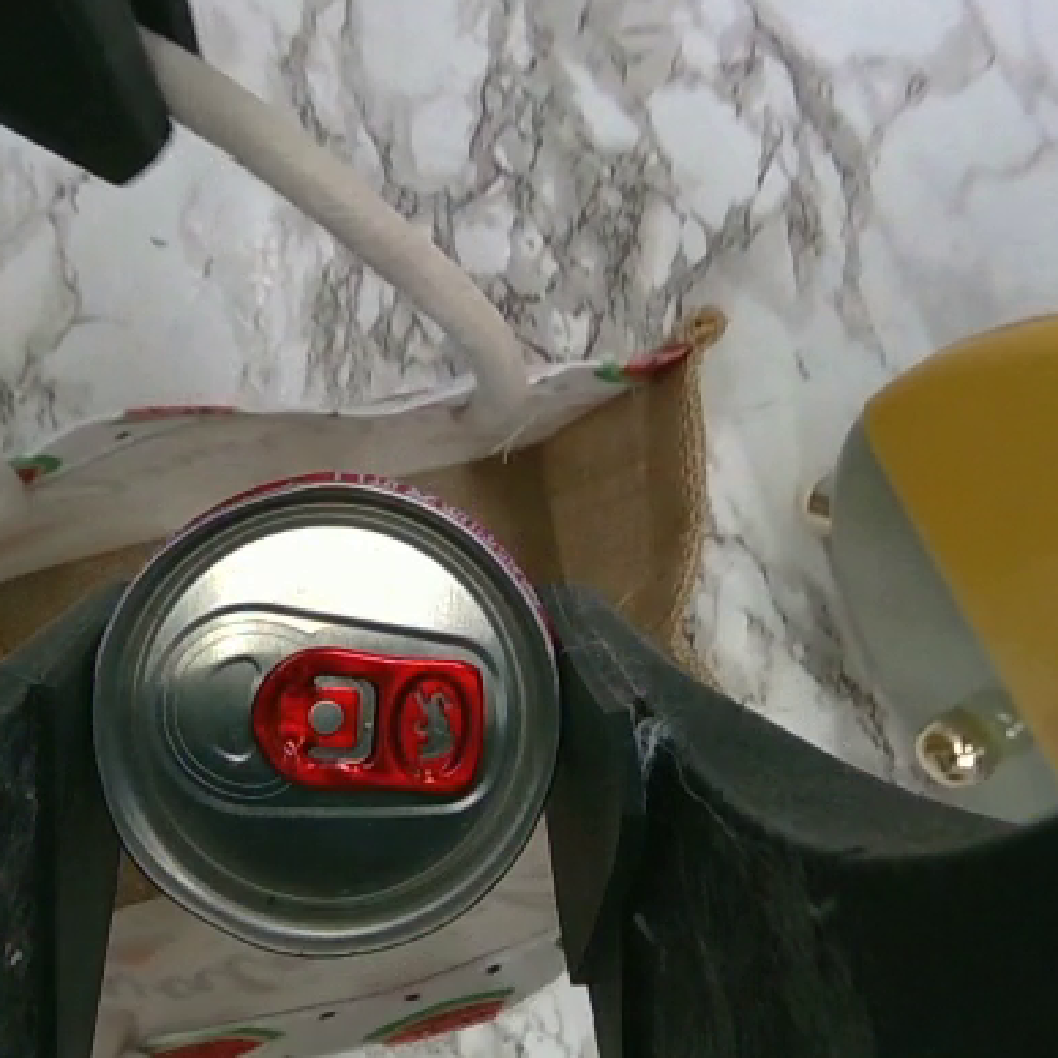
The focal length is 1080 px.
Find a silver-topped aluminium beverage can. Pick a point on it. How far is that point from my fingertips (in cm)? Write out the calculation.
Where the fingertips would meet: pixel (340, 600), depth ≈ 14.9 cm
Silver-topped aluminium beverage can: pixel (325, 683), depth ≈ 11.0 cm
Ahead = object depth − fingertip depth = 11.0 − 14.9 = -3.9 cm
Right of the fingertips ≈ 0.0 cm
Down from the fingertips ≈ 0.4 cm
Straight-line distance = √(ahead² + right² + down²) = √((-3.9)² + 0.0² + 0.4²) = 3.9 cm
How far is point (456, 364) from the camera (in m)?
0.389
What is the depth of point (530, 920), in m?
0.248
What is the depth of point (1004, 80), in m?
0.434
